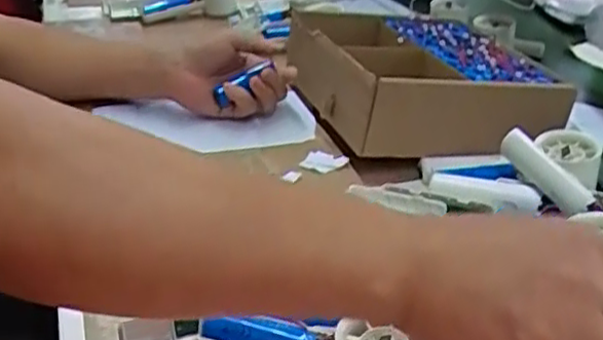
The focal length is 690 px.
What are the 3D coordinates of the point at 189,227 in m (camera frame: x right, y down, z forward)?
(-0.049, 0.025, 0.307)

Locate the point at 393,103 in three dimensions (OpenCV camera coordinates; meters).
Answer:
(0.086, -0.062, 0.643)

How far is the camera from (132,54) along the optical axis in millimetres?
689

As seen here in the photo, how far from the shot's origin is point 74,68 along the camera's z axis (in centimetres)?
73.9

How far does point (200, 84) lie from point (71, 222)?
50.0 cm

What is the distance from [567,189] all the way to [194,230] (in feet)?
1.207

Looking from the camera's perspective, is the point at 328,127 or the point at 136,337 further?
the point at 328,127

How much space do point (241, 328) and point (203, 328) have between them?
2.6cm

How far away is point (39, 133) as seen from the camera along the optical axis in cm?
29.1

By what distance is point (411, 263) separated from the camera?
327 millimetres

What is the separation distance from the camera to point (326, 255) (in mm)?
324

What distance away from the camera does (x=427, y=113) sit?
66.6 centimetres

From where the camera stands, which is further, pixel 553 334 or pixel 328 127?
pixel 328 127

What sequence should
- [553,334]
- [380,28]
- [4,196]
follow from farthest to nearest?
[380,28]
[553,334]
[4,196]

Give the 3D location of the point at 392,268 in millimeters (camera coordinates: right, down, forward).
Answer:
(43, 47, 329)

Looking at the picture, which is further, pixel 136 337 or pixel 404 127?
pixel 404 127

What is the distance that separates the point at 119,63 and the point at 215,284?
0.450m

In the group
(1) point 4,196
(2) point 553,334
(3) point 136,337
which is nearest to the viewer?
(1) point 4,196

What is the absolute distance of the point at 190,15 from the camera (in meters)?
1.048

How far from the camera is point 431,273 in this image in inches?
12.78

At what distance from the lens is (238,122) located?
763mm

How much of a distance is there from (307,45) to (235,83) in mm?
90
